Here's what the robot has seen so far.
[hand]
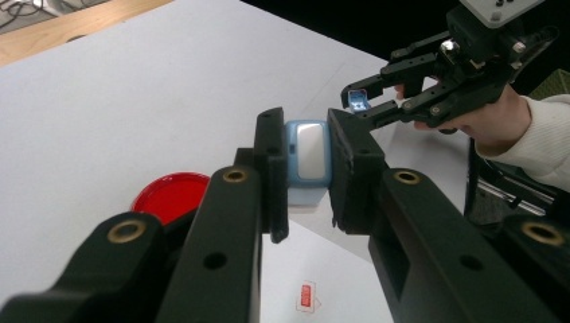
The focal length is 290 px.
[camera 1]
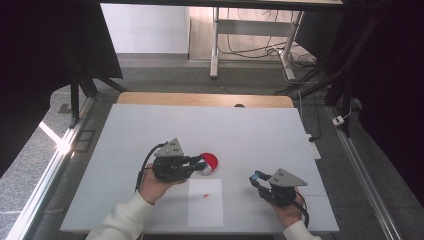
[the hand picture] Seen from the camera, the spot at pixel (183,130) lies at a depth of 30 cm.
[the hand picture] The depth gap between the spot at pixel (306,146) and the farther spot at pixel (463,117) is 15 cm.
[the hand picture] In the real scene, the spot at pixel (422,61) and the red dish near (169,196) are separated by 25 cm, point to point.
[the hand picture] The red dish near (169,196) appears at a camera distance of 23 cm.
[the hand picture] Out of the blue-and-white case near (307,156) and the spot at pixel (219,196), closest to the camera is the spot at pixel (219,196).
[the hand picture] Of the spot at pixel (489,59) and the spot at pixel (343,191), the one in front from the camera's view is the spot at pixel (343,191).
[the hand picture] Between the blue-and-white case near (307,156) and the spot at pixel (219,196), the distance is 4 cm.
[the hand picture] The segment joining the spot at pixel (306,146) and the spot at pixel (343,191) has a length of 2 cm.
